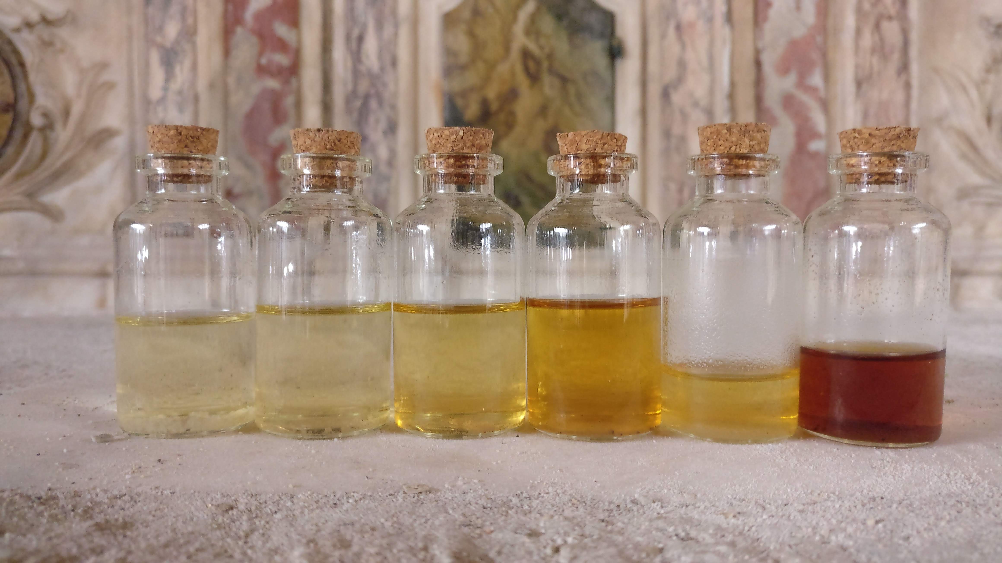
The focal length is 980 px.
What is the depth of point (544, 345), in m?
0.20
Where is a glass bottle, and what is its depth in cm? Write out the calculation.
Position in the image: (875, 299)
Endpoints: (872, 443), (878, 130)
Apparent span = √((878 - 872)² + (443 - 130)²) = 313 px
True span ≈ 6.2 cm
Distance = focal length × true span / apparent span = 980 × 6.2 / 313 = 19.4 cm
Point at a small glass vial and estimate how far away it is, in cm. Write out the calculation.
Position in the image: (730, 298)
Endpoints: (730, 442), (733, 123)
Apparent span = √((733 - 730)² + (442 - 123)²) = 319 px
True span ≈ 6.3 cm
Distance = focal length × true span / apparent span = 980 × 6.3 / 319 = 19.4 cm
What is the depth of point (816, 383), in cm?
19.3
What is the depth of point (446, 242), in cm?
20.0
